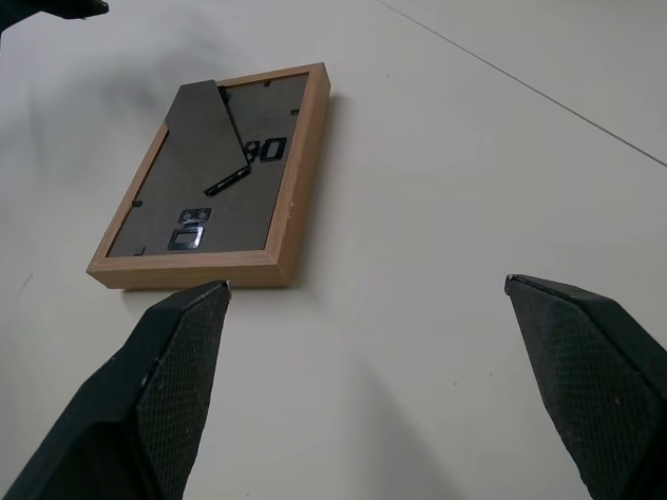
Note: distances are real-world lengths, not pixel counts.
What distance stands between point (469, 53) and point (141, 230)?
0.792 ft

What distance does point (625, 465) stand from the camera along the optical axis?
62 mm

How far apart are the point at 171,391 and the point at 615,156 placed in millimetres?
229

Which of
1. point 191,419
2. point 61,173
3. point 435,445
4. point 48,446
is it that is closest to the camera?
point 48,446

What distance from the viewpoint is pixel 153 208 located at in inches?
9.48

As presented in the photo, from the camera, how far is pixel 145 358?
6.3cm

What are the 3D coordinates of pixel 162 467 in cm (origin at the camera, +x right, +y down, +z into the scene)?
(-2.6, 3.3, 6.2)

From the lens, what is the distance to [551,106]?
23.8 centimetres

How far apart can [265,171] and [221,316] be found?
0.149m

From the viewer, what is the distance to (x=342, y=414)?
167mm

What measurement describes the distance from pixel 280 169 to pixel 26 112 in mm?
326

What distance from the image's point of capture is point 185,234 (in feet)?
0.727

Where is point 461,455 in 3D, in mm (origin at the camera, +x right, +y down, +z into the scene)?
(45, 72, 146)

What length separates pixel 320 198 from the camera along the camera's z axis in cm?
24.1

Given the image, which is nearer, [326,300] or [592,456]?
[592,456]

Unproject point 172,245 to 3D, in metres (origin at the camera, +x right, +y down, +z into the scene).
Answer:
(-0.085, -0.003, 0.219)

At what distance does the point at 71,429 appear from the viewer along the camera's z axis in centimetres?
5.4

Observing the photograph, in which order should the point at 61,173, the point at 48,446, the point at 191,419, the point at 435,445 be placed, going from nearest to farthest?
the point at 48,446, the point at 191,419, the point at 435,445, the point at 61,173

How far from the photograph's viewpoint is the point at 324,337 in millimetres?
190

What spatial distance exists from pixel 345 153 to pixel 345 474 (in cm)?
17.6

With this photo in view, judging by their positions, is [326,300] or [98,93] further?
[98,93]

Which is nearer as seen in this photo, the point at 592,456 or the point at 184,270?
the point at 592,456

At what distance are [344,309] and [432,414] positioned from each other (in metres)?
0.060
